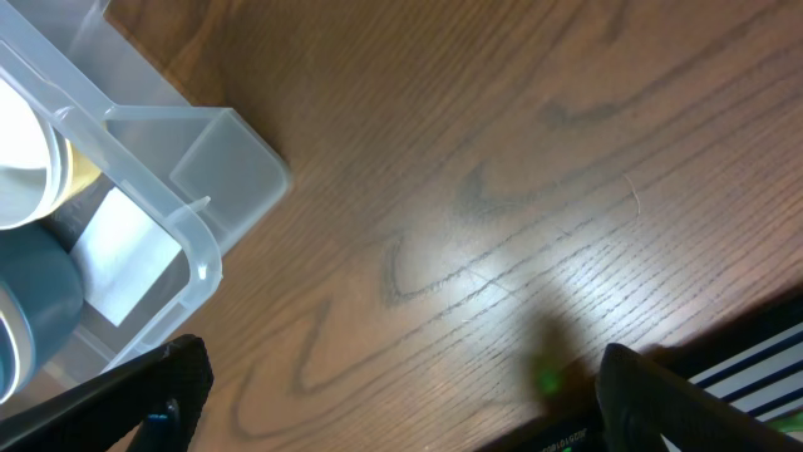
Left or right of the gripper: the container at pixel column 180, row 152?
left
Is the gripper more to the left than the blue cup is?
Nope
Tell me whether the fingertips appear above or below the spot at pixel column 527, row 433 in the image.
Above
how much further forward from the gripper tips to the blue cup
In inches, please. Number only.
7.1
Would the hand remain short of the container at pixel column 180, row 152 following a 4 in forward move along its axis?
Yep
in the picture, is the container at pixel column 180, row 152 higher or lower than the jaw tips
Higher
